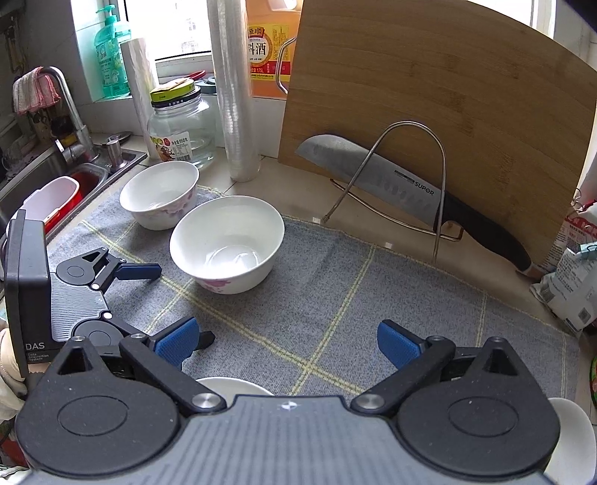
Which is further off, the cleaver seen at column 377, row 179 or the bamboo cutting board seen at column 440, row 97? cleaver
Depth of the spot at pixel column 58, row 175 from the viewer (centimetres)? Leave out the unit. 60.7
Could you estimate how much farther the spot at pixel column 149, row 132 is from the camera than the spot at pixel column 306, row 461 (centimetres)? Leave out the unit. 33.9
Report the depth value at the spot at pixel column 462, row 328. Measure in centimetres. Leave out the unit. 24.0
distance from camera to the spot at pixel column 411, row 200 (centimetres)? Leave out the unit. 27.2
